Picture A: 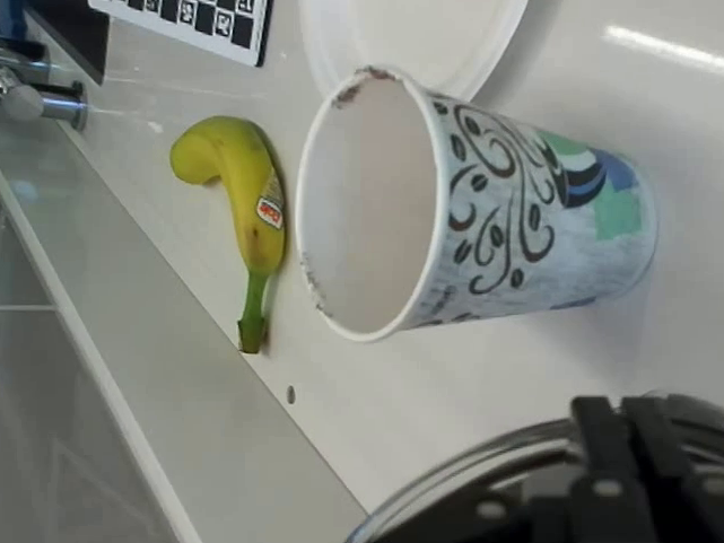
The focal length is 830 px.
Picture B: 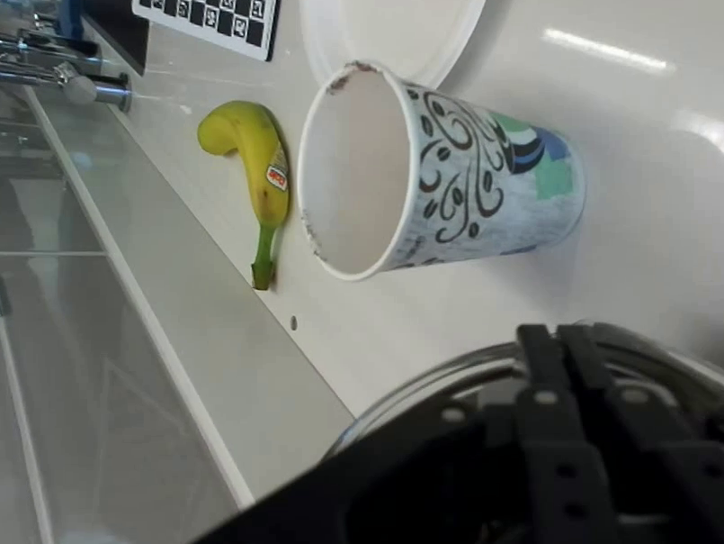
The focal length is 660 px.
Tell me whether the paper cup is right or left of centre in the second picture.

right

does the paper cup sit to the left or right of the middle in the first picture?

right

